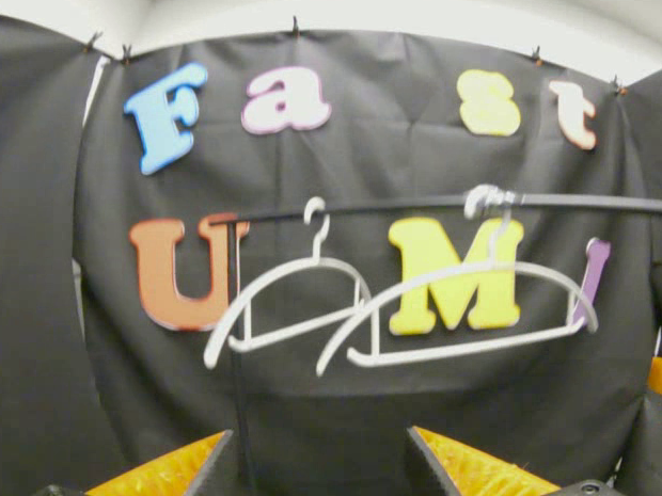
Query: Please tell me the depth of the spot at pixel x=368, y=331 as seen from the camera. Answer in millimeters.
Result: It's 714 mm away.
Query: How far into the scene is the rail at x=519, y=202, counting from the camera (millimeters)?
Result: About 285 mm.
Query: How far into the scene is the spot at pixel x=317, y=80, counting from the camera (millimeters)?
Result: It's 744 mm away.
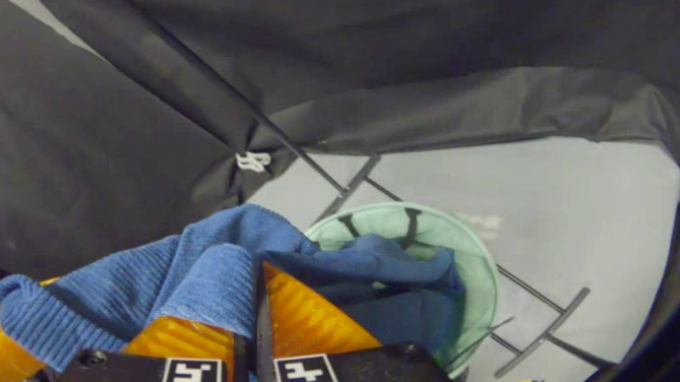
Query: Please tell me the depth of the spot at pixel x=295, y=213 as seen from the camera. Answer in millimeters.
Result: It's 1029 mm away.
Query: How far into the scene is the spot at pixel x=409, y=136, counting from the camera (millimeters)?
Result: About 921 mm.
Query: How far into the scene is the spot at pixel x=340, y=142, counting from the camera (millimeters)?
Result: It's 995 mm away.
